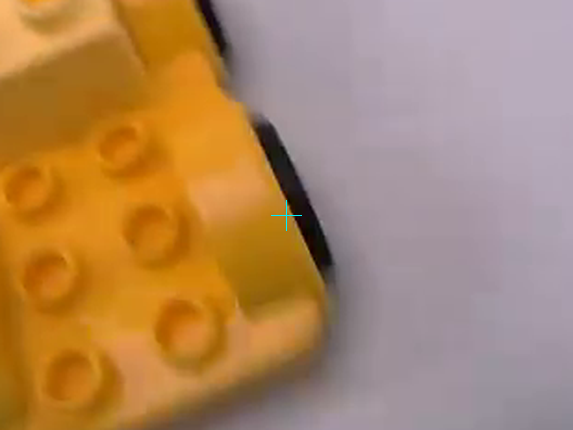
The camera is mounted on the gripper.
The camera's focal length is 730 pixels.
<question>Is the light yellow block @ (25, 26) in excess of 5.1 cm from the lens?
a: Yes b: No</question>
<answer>a: Yes</answer>
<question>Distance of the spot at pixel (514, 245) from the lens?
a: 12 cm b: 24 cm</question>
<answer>a: 12 cm</answer>
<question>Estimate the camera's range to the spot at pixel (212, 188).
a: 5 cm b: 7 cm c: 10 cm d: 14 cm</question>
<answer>c: 10 cm</answer>
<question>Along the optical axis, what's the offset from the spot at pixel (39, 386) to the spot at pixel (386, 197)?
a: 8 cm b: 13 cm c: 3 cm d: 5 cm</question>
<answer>c: 3 cm</answer>
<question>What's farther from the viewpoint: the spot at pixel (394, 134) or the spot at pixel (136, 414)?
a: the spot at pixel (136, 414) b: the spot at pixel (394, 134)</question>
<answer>b: the spot at pixel (394, 134)</answer>
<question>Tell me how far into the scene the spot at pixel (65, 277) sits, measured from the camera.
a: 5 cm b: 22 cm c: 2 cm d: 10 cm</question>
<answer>d: 10 cm</answer>
